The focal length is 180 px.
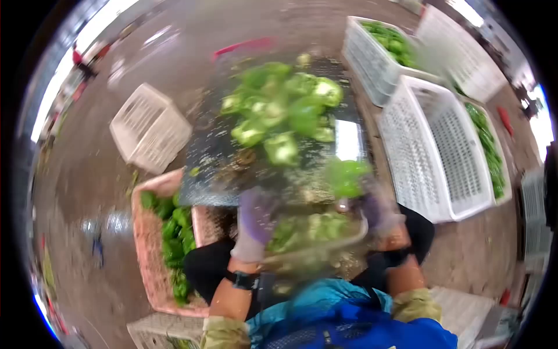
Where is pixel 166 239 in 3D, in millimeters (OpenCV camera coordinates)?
(-518, 232, 634)

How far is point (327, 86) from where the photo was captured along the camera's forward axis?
527 millimetres

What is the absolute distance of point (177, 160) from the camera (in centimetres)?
86.3

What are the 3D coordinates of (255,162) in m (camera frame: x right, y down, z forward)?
(-0.087, -0.070, 0.522)

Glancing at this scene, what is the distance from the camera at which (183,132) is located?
0.839 metres

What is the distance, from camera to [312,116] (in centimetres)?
50.3

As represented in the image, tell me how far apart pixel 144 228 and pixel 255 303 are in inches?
23.05

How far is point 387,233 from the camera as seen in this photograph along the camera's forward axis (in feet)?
0.946

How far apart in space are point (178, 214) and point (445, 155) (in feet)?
4.102

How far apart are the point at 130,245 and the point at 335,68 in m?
1.493

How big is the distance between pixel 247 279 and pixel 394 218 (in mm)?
300

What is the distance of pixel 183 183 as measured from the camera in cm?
51.5

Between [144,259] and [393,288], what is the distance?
2.747 feet

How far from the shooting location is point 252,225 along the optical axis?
0.353 metres

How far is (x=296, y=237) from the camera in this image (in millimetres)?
581

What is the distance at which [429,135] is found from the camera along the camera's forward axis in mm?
392

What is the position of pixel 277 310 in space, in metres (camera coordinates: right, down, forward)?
(-0.017, 0.286, 0.342)
